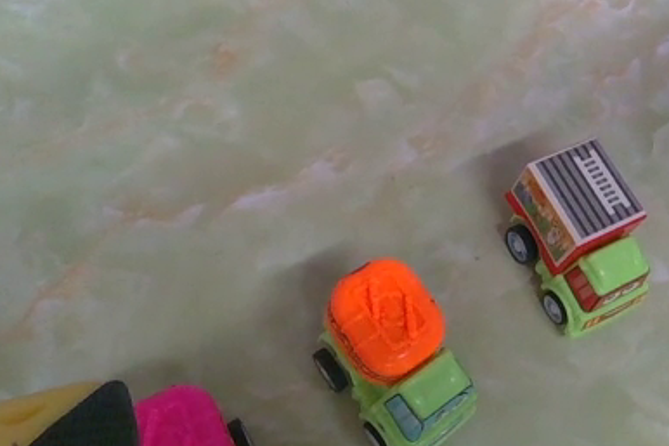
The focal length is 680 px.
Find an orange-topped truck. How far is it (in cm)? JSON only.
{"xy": [383, 353], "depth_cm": 16.9}
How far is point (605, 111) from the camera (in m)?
0.260
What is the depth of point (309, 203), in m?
0.223
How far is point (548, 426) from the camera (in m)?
0.200
